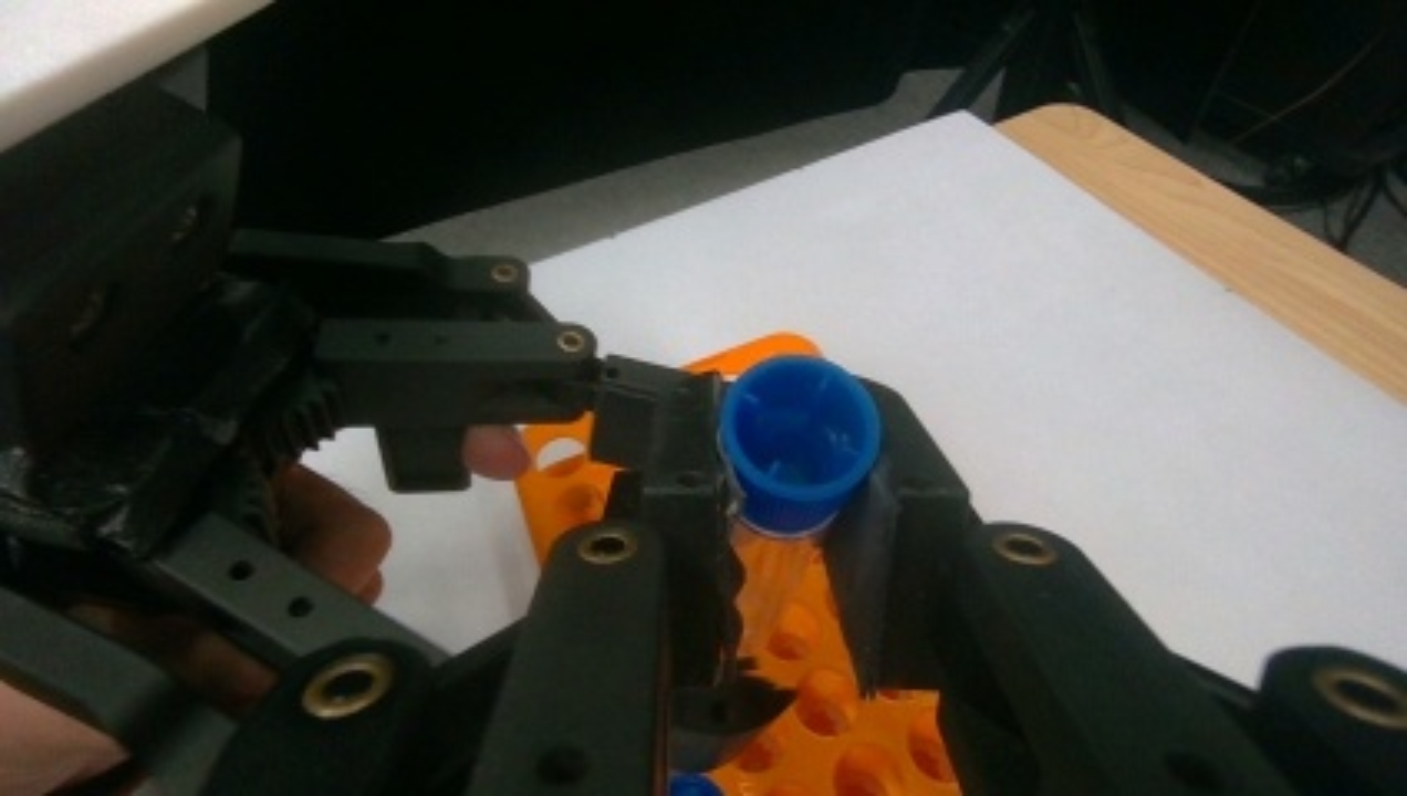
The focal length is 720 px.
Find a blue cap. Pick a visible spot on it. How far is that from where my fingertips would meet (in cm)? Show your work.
Where the fingertips would meet: at (759, 439), depth: about 11.2 cm
Blue cap: at (798, 432), depth: about 9.4 cm
Forward = object depth - fingertip depth = 9.4 - 11.2 = -1.8 cm
Right of the fingertips: about 0.4 cm
Down from the fingertips: about -0.2 cm
Distance = sqrt(forward^2 + right^2 + down^2) = sqrt((-1.8)^2 + 0.4^2 + (-0.2)^2) = 1.9 cm
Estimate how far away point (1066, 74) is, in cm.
131.0
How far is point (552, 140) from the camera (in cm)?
108.7
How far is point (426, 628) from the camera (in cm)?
27.2
